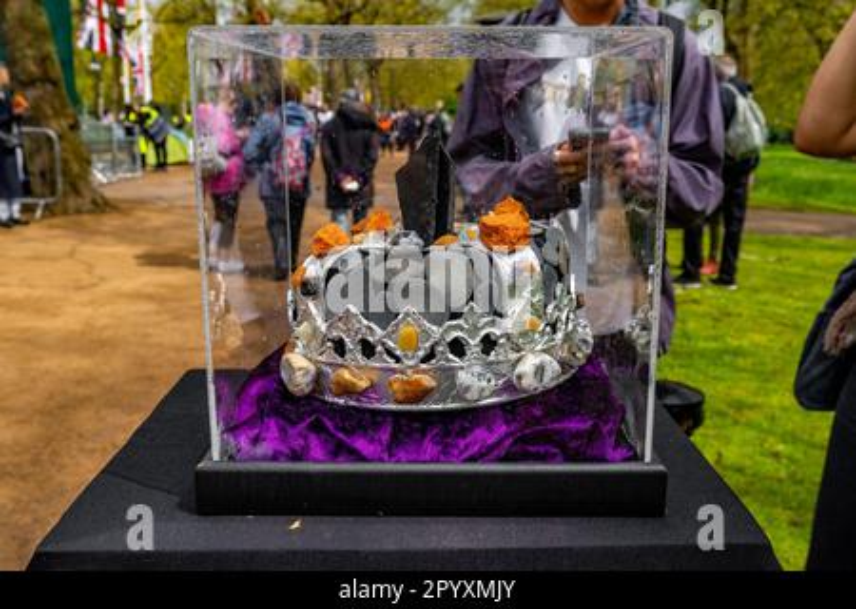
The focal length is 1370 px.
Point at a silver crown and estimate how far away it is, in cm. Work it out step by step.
Location: (430, 349)
Opposite edges: (286, 353), (590, 349)
Size in pixels = sqrt((590 - 286)^2 + (353 - 349)^2) = 304 px
Physical size ≈ 20.9 cm
Distance from the camera = focal length * physical size / size in pixels = 1370 * 20.9 / 304 = 94.2 cm
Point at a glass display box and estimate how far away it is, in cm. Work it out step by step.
Location: (432, 265)
Opposite edges: (425, 29), (440, 509)
Size in pixels = sqrt((440 - 425)^2 + (509 - 29)^2) = 480 px
Physical size ≈ 34.3 cm
Distance from the camera = focal length * physical size / size in pixels = 1370 * 34.3 / 480 = 97.9 cm
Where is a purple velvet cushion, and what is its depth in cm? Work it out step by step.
Location: (428, 434)
Opposite edges: (223, 427), (619, 427)
Size in pixels = 619 - 223 = 396 px
Physical size ≈ 27.1 cm
Distance from the camera = focal length * physical size / size in pixels = 1370 * 27.1 / 396 = 93.8 cm
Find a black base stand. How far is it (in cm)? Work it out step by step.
Location: (428, 490)
Opposite edges: (196, 490), (664, 490)
Size in pixels = 664 - 196 = 468 px
Physical size ≈ 30.7 cm
Distance from the camera = focal length * physical size / size in pixels = 1370 * 30.7 / 468 = 89.9 cm
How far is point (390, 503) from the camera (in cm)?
89.8
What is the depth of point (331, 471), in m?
0.895
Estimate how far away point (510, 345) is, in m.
0.945
